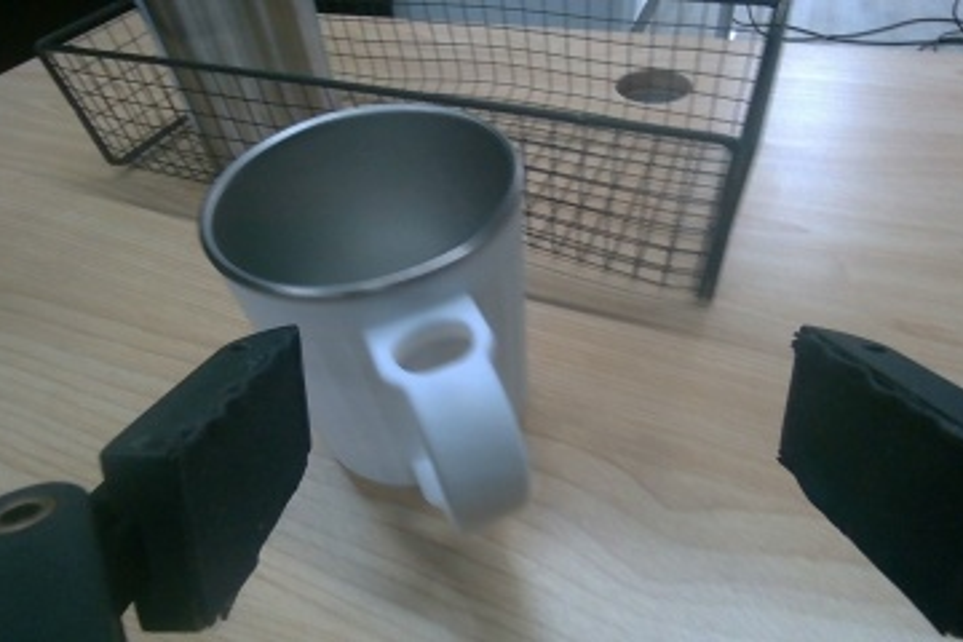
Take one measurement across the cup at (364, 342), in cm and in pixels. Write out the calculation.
Physical size ~ 12.1 cm
Edge pixels: (360, 108), (367, 477)
Size in pixels = sqrt((367 - 360)**2 + (477 - 108)**2) = 369 px
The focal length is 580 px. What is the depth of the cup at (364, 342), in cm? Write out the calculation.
Distance from the camera = focal length * physical size / size in pixels = 580 * 12.1 / 369 = 19.0 cm
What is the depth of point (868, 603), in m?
0.169
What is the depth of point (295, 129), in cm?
17.7
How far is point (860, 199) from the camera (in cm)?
29.0
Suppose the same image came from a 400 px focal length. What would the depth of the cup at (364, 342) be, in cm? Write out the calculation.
Distance from the camera = focal length * physical size / size in pixels = 400 * 12.1 / 369 = 13.1 cm
